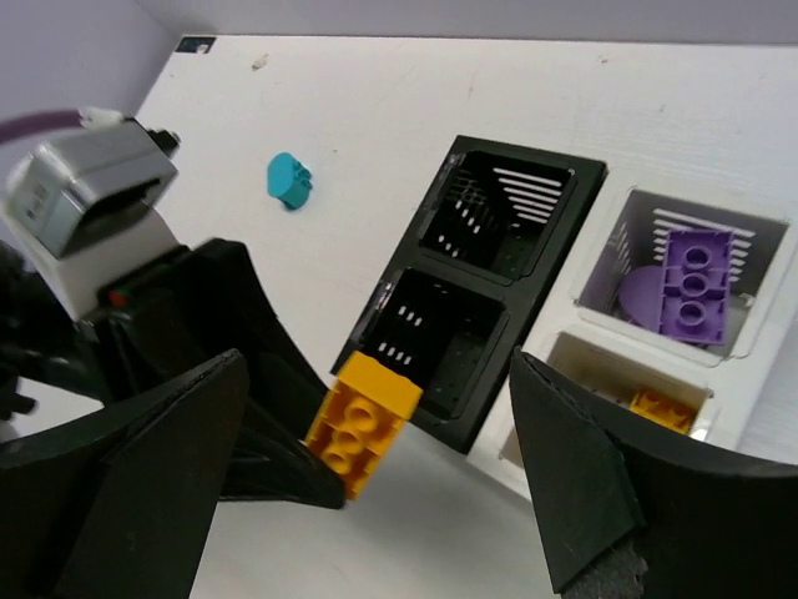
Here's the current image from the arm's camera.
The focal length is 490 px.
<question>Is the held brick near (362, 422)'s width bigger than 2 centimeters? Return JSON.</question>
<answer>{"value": true}</answer>
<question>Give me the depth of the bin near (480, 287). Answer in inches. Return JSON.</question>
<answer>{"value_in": 11.5}</answer>
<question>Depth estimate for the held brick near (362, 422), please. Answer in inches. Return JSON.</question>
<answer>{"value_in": 7.8}</answer>
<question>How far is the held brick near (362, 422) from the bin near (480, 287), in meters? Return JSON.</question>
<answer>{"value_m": 0.128}</answer>
